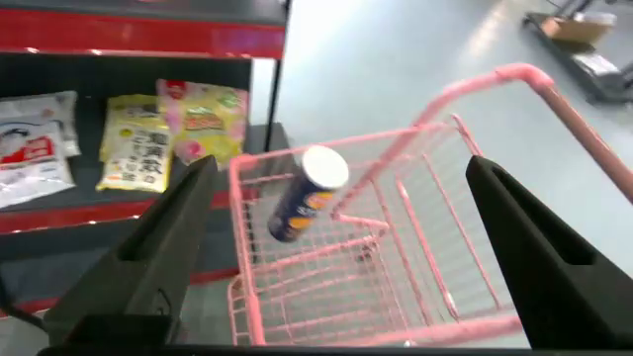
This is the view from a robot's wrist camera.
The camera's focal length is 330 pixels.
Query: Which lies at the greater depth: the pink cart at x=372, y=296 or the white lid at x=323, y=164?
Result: The pink cart is farther.
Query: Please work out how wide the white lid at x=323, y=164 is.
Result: I'd estimate 3 in.
